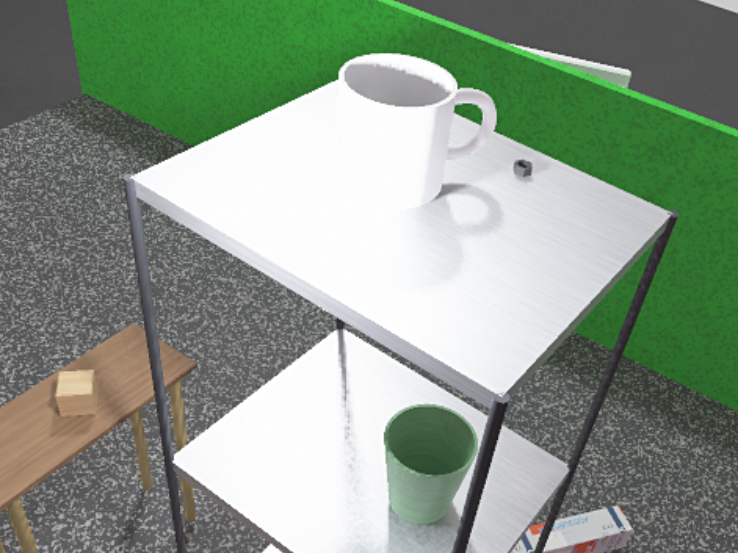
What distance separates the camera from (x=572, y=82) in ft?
3.94

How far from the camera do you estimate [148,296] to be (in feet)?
2.08

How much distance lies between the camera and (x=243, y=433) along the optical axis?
79.3cm

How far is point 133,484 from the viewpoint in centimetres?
111.4

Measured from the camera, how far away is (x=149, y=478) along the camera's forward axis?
1097 millimetres

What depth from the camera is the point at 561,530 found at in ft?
3.44

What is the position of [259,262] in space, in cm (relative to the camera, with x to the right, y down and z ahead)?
(-6.8, -0.9, 52.3)

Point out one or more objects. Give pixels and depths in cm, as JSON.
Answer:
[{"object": "mug", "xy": [400, 138], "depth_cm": 53.4}, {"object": "block", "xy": [77, 392], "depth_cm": 82.8}, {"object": "cup", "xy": [426, 451], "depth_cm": 75.1}]

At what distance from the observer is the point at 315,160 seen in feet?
2.00

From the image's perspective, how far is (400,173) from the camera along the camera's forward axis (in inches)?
21.68
